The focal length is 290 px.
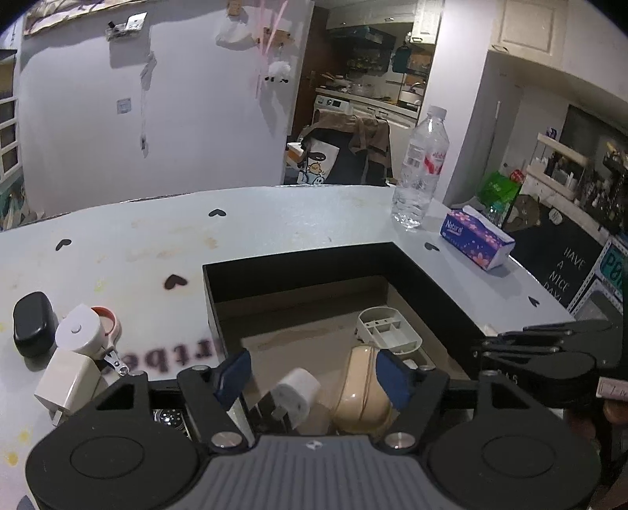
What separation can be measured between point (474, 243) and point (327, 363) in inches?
13.67

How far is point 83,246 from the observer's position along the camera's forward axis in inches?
12.51

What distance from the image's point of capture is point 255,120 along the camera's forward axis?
100.4 centimetres

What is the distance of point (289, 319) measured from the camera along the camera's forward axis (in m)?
0.28

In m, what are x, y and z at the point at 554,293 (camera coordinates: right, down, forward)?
(1.248, 0.037, 1.134)

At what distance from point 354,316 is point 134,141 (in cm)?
104.7

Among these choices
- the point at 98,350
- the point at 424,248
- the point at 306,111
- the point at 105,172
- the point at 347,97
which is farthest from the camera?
the point at 306,111

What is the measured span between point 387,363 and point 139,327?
0.23 m

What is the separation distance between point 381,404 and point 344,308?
0.14m

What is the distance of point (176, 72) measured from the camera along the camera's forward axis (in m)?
0.74

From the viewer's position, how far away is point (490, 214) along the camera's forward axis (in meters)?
1.43

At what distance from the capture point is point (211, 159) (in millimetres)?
1028

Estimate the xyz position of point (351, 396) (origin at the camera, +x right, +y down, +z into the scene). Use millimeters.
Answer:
(26, 74, 186)

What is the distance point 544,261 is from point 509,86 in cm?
114.5

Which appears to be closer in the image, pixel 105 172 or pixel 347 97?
pixel 105 172

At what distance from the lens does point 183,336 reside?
0.25 meters

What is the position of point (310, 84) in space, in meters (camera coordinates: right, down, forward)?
(-0.029, -2.256, 2.724)

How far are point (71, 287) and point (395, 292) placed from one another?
1.243ft

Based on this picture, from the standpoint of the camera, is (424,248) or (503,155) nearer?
(424,248)

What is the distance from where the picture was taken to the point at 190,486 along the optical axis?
0.04 metres

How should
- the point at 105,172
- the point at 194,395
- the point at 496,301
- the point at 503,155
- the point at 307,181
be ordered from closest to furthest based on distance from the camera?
1. the point at 194,395
2. the point at 496,301
3. the point at 105,172
4. the point at 307,181
5. the point at 503,155

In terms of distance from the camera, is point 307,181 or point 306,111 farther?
point 306,111

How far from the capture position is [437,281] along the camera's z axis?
0.39 m
